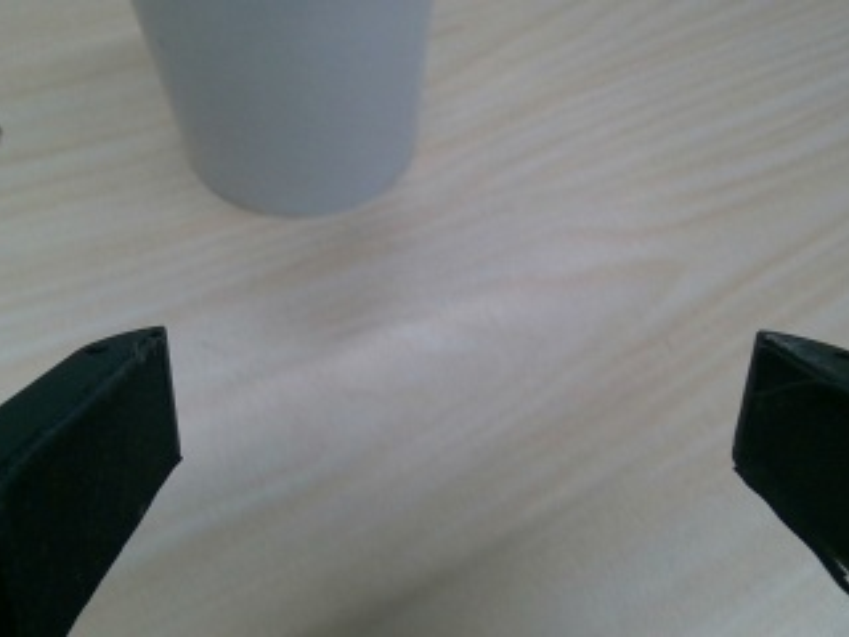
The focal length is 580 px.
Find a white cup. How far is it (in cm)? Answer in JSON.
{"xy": [293, 72], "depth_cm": 14.4}
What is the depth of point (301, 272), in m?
0.178
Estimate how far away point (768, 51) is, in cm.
24.8
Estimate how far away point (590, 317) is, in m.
0.176
